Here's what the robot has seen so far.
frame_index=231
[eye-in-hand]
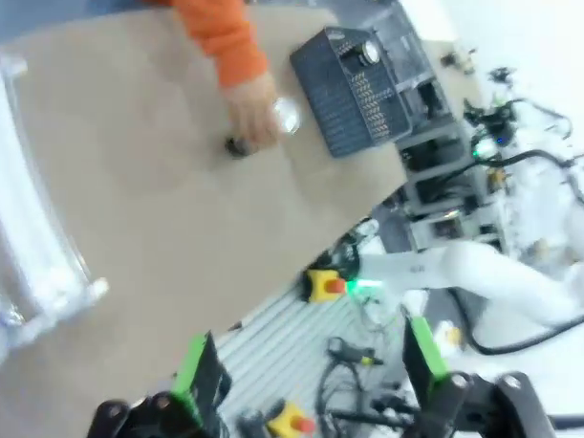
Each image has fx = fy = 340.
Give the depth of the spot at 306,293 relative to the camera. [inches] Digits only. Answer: 34.2
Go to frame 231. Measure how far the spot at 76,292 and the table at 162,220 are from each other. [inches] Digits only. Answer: 6.7
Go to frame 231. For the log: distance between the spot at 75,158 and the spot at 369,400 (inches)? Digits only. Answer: 39.4
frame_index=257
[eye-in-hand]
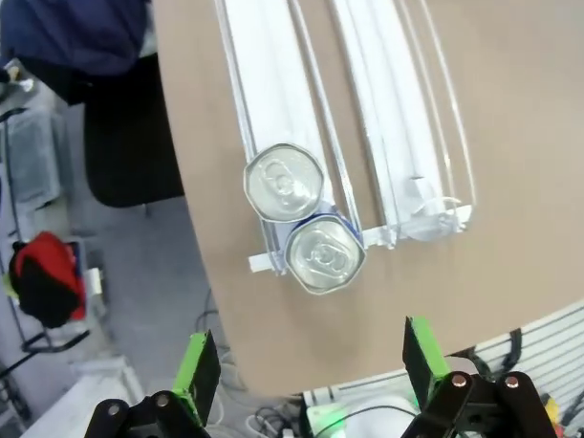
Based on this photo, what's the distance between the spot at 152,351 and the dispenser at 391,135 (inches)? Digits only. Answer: 55.2
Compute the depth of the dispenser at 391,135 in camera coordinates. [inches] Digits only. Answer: 13.4
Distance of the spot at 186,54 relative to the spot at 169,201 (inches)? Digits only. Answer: 39.7
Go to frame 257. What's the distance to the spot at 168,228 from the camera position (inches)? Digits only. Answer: 50.9
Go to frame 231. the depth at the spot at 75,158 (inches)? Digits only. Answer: 16.7
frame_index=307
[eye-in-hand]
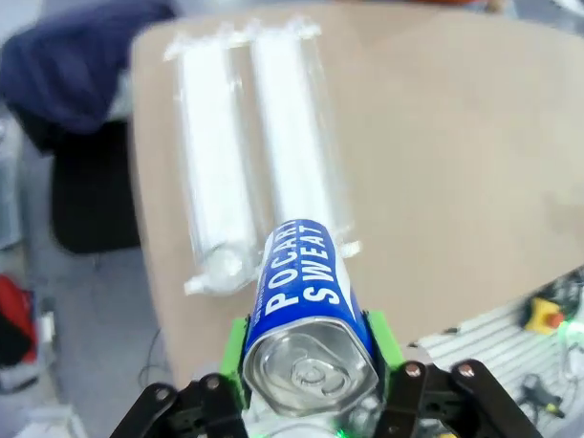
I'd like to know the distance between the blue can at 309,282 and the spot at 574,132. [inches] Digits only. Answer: 32.9
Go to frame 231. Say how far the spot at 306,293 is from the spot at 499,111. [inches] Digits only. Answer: 27.5
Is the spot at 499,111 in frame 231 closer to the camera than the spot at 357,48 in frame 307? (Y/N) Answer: N
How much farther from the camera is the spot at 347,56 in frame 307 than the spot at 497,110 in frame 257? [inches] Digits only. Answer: 7.8
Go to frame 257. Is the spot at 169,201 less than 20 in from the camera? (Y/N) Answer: N
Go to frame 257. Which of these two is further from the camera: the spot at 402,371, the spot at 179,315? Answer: spot at 179,315
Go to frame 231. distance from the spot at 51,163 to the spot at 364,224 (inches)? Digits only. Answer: 34.4
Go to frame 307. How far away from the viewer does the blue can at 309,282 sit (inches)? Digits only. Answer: 5.4
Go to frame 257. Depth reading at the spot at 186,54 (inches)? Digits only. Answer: 13.6
